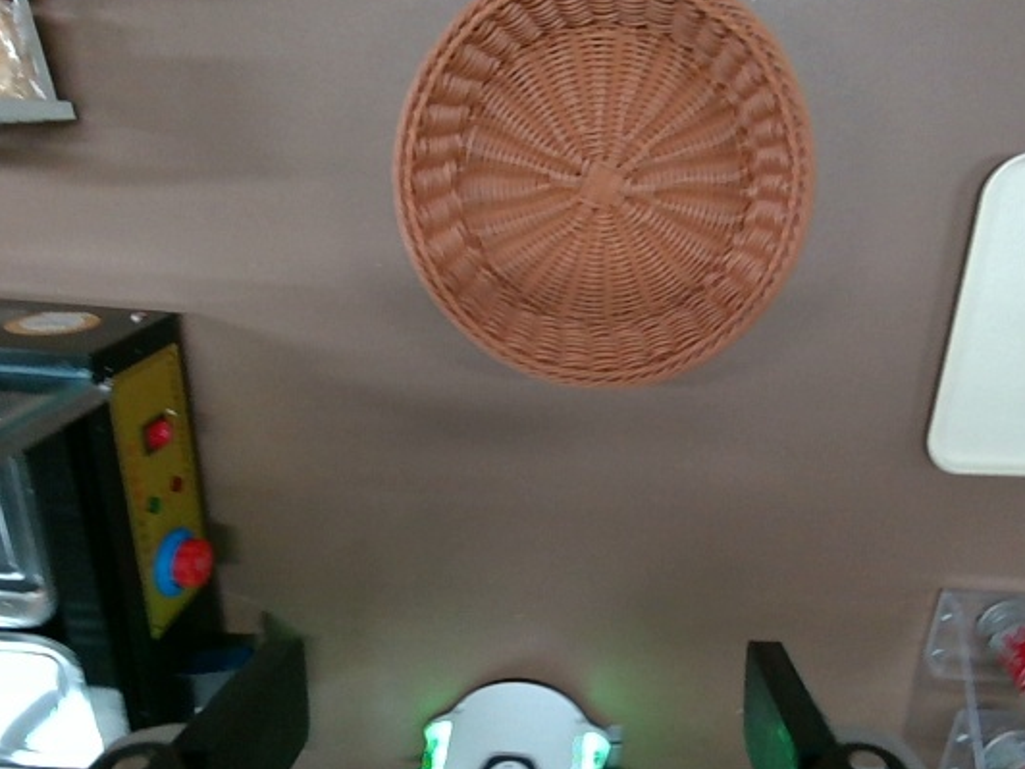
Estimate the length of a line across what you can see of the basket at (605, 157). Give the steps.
Physical size: about 29.0 cm
Edges: (395, 169), (812, 169)
Apparent size = 812 - 395 = 417 px
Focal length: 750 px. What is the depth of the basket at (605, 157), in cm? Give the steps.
Distance from the camera = focal length * physical size / apparent size = 750 * 29.0 / 417 = 52.2 cm
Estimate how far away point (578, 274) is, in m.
0.588
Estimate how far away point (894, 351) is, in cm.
61.6
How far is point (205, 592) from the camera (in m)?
0.706
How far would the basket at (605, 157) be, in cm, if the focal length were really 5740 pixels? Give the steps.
Distance from the camera = focal length * physical size / apparent size = 5740 * 29.0 / 417 = 399.2 cm
